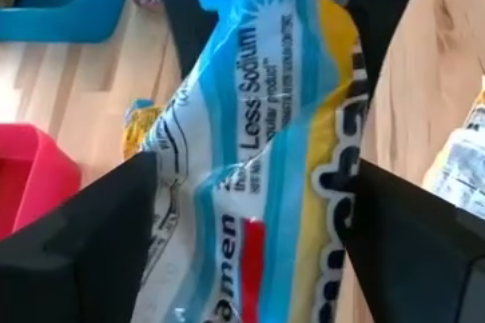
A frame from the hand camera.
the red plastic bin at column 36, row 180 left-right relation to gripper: left
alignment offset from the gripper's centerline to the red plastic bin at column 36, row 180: 13.2 cm to the left, then 10.2 cm down
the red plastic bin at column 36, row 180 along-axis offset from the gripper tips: 16.8 cm
